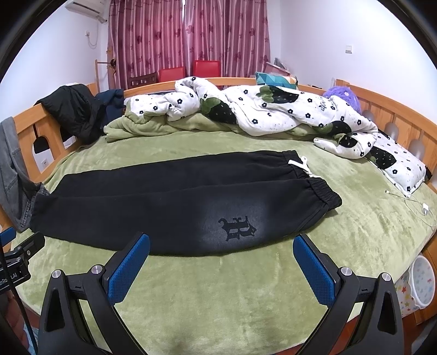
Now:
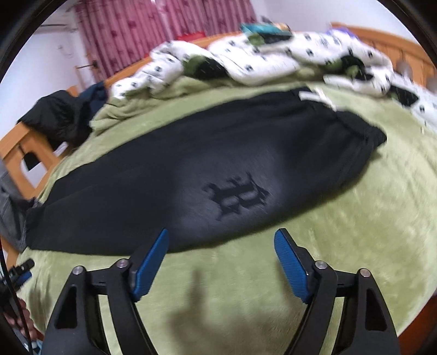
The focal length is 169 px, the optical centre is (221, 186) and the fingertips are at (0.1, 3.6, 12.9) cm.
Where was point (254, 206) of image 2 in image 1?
[247, 235]
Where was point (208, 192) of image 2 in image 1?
[221, 223]
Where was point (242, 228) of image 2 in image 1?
[240, 247]
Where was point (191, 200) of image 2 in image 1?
[210, 226]
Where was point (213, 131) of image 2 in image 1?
[223, 177]
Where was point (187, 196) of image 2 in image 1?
[208, 223]
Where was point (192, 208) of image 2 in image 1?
[211, 231]
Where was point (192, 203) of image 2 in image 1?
[211, 228]
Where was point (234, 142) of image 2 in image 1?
[239, 193]
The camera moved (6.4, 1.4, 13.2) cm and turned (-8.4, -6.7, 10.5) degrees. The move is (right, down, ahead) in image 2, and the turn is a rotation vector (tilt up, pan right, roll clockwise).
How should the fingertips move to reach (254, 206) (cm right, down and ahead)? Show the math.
In image 1: (247, 235)
Lens distortion: too large to triangulate
Depth by eye ~ 18.3 cm
Right of the camera = (x - centre x) * depth / focal length = (254 - 221) * 18.3 / 169 = 3.6 cm
Down from the camera = (y - centre y) * depth / focal length = (206 - 186) * 18.3 / 169 = 2.2 cm
From the fingertips = (right, down, depth) - fingertips = (3.6, 2.2, 18.3) - (0.1, 3.6, 12.9) = (3.5, -1.4, 5.4) cm
Would closing now pinch that exact spot? no
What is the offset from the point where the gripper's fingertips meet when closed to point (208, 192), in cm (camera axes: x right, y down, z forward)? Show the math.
In image 1: (221, 223)
Lens distortion: small
Without the rotation = (221, 223) rotated by (8.4, 6.7, -10.5) degrees = (245, 196)
Disparity in x = 245 - 208 = 37 px
Pixels from centre = 245 - 221 = 24 px
Depth = (focal length * move right - pixels from centre * move ahead) / disparity = (169 * 6.4 - 24 * 13.2) / 37 = (1081.6 - 316.8) / 37 = 764.8 / 37 = 20.7 cm
Right of the camera = (x - centre x) * depth / focal length = (208 - 221) * 20.7 / 169 = -1.6 cm
Down from the camera = (y - centre y) * depth / focal length = (192 - 186) * 20.7 / 169 = 0.7 cm
From the fingertips = (right, down, depth) - fingertips = (-1.6, 0.7, 20.7) - (0.1, 3.6, 12.9) = (-1.7, -2.9, 7.8) cm
Would closing now pinch that exact spot? no
